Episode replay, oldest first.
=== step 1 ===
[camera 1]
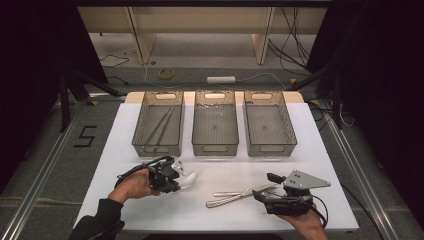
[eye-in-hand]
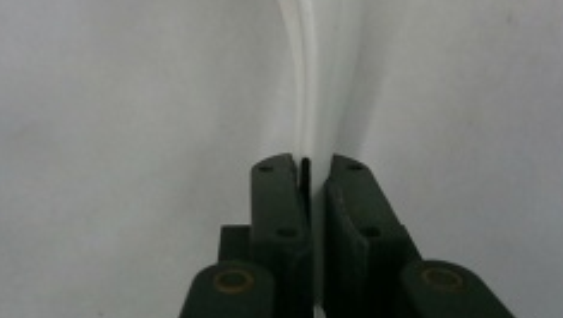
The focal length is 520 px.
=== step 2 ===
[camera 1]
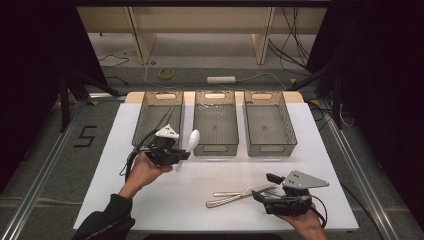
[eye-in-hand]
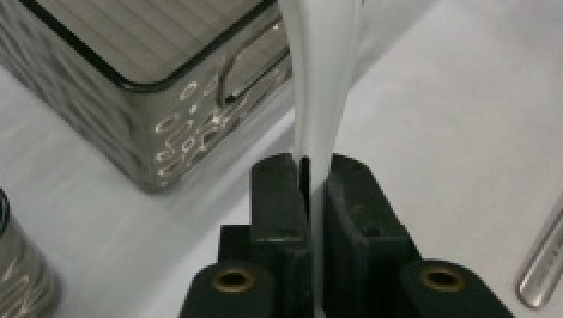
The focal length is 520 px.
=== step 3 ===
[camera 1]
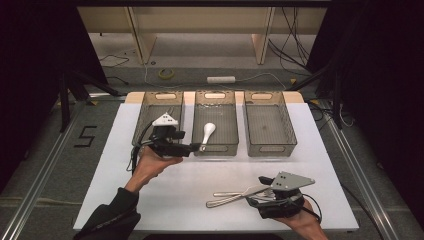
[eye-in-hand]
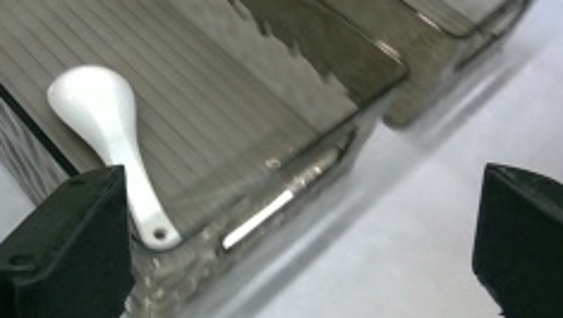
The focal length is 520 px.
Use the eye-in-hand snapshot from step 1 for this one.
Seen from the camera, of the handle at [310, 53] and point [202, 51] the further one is point [202, 51].
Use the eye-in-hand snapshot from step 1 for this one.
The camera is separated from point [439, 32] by 12.3 centimetres.
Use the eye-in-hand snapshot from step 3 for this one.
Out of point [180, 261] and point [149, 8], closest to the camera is point [180, 261].
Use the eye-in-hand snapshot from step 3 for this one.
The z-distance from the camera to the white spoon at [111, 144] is 25.2 centimetres.
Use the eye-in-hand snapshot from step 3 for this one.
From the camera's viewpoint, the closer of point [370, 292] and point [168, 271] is point [168, 271].
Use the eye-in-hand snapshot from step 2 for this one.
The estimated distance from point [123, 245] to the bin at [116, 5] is 12.0 centimetres.
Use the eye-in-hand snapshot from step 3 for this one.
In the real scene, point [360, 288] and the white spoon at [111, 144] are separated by 14.0 centimetres, point to point.
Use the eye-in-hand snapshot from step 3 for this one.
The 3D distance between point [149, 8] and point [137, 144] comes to 11.8 centimetres.
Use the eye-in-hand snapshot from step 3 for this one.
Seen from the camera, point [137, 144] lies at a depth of 26.6 centimetres.
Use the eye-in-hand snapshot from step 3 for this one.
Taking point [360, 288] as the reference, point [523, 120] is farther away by 10.3 centimetres.
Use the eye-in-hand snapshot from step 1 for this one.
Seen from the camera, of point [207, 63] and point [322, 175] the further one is point [207, 63].
